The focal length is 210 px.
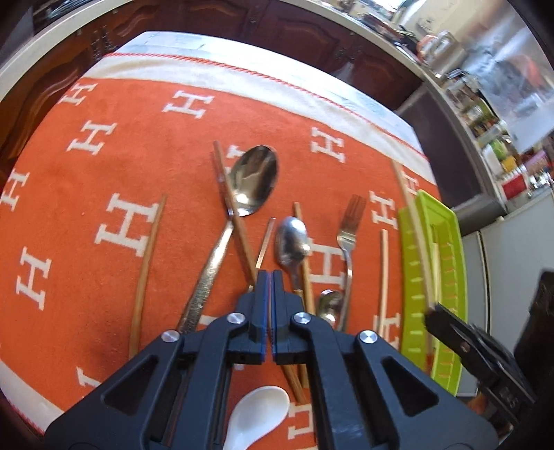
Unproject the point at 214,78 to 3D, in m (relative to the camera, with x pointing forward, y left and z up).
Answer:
(0.236, 0.077, 0.188)

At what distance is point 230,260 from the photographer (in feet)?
0.526

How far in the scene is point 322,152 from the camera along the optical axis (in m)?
0.242

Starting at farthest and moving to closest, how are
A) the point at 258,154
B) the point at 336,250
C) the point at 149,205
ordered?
1. the point at 336,250
2. the point at 258,154
3. the point at 149,205

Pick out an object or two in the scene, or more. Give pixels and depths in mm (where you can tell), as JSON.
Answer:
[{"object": "white ceramic spoon", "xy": [256, 415]}, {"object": "fork", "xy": [350, 228], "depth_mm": 212}, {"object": "large spoon", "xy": [255, 180], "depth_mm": 175}, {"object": "small spoon", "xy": [291, 239], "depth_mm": 176}, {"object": "tray", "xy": [412, 277], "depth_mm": 203}]

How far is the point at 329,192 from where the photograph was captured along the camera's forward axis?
221mm

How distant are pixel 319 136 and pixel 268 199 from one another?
124 mm

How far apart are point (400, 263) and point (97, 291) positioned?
0.310 m

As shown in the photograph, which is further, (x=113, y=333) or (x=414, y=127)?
(x=414, y=127)

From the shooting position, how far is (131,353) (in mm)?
104

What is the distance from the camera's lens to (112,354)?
98mm

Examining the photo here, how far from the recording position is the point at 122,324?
4.41 inches

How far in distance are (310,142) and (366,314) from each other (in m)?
0.202

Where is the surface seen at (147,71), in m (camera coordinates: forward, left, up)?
(0.205, 0.171, 0.201)

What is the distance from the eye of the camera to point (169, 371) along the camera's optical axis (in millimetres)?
52

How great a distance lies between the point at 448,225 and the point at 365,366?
12.79 inches

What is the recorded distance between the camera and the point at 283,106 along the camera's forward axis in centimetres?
25.3

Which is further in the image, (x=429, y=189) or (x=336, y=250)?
(x=429, y=189)
